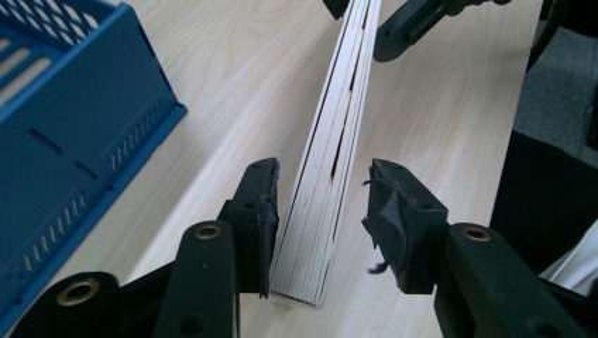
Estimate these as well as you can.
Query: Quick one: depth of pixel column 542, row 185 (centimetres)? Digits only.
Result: 29.8
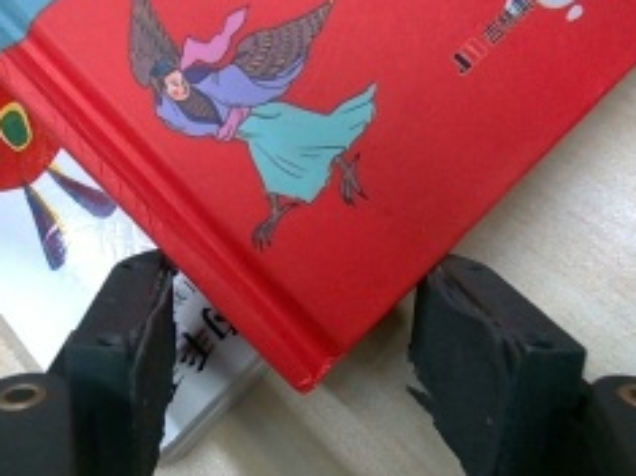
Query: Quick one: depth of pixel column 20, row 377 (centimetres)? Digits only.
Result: 6.3
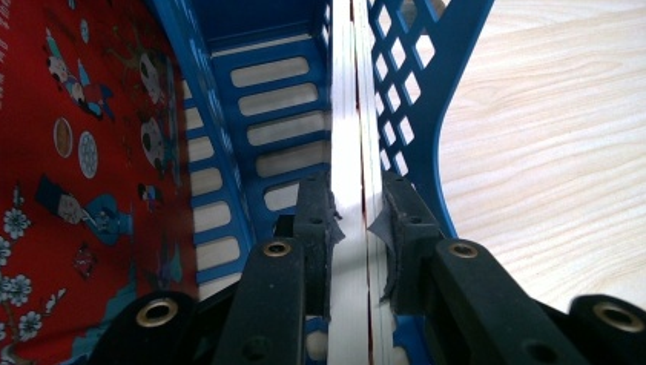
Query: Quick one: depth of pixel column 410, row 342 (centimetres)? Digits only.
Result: 20.8
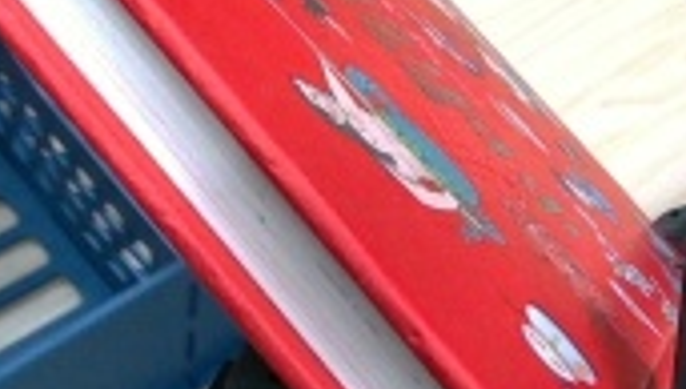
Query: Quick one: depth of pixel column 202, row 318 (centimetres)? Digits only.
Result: 32.5
